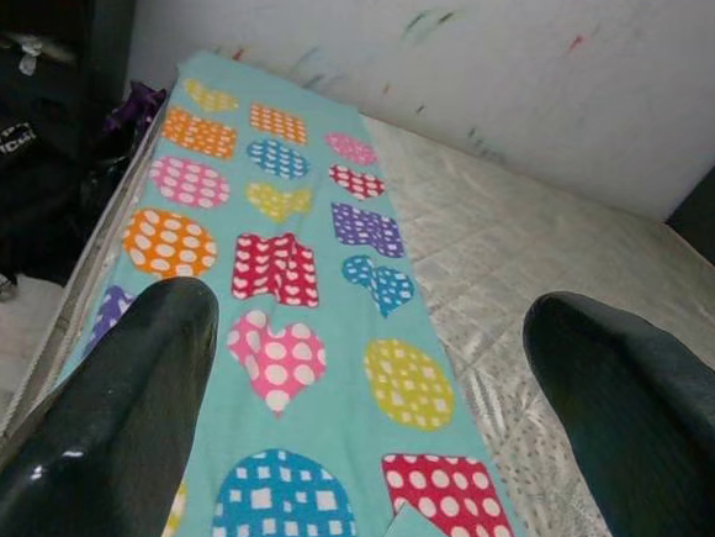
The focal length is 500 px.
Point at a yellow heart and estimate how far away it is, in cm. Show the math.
Position in the image: (276, 203)
Opposite edges: (249, 200), (310, 207)
Size in pixels = √((310 − 249)² + (207 − 200)²) = 61 px
Actual size ≈ 10.8 cm
Distance from the camera = focal length × actual size ÷ size in pixels = 500 × 10.8 ÷ 61 = 88.5 cm
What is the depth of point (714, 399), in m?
0.063
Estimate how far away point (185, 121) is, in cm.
92.4
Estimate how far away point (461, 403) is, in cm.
64.3
